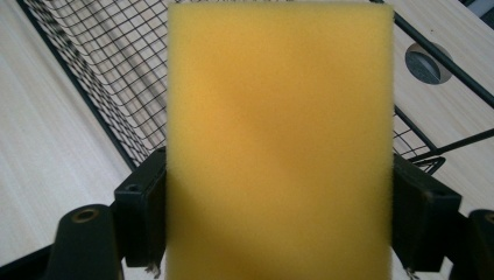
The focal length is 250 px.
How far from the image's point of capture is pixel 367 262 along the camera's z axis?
73mm

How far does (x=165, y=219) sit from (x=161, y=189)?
0.010 m

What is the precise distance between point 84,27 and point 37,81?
6.9cm

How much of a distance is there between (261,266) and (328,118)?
4.7 cm

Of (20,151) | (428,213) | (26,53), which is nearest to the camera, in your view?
(428,213)

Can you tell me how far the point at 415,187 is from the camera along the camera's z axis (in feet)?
0.218

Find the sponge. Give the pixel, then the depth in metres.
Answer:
(280, 140), 0.071 metres

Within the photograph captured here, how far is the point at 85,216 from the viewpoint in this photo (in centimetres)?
6.2

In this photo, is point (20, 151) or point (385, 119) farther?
point (20, 151)

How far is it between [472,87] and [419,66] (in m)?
0.185

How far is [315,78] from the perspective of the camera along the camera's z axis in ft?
0.229

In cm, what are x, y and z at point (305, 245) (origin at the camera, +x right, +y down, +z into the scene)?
(1.7, 3.0, 7.3)

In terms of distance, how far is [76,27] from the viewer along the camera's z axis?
0.252 meters

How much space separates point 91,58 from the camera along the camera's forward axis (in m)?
0.244

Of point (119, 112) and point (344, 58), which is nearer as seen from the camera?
point (344, 58)

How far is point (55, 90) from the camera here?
0.234 meters

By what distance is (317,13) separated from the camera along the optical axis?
0.068 m

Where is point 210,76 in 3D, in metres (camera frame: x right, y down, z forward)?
(-0.010, -0.017, 0.070)
